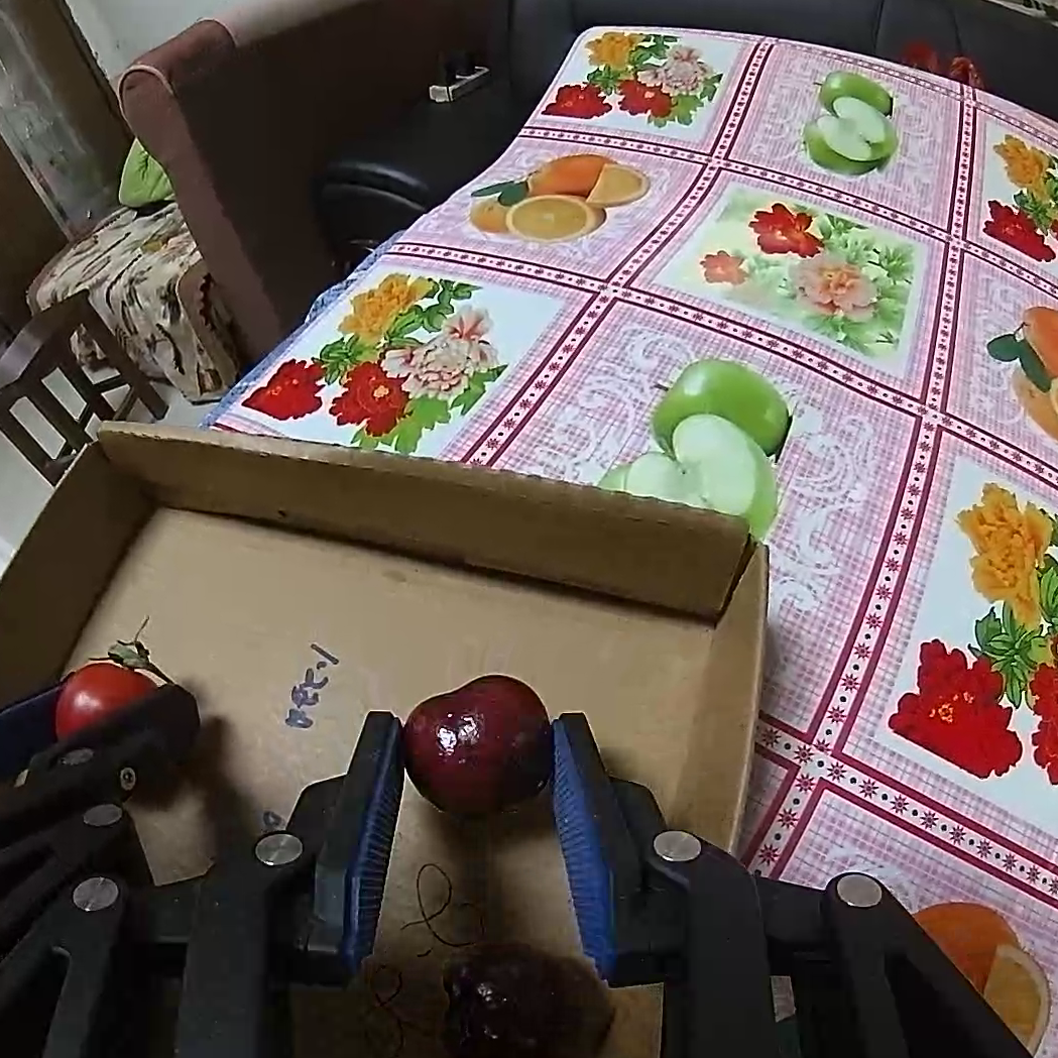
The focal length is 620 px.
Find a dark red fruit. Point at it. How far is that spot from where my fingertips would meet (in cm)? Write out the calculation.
Where the fingertips would meet: pixel (477, 743), depth ≈ 12.9 cm
Dark red fruit: pixel (480, 739), depth ≈ 11.1 cm
Forward = object depth − fingertip depth = 11.1 − 12.9 = -1.8 cm
Right of the fingertips ≈ 0.0 cm
Down from the fingertips ≈ -0.6 cm
Distance = √(forward² + right² + down²) = √((-1.8)² + 0.0² + (-0.6)²) = 1.9 cm
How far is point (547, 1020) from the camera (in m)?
0.09
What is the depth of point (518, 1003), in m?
0.09
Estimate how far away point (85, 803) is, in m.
0.09
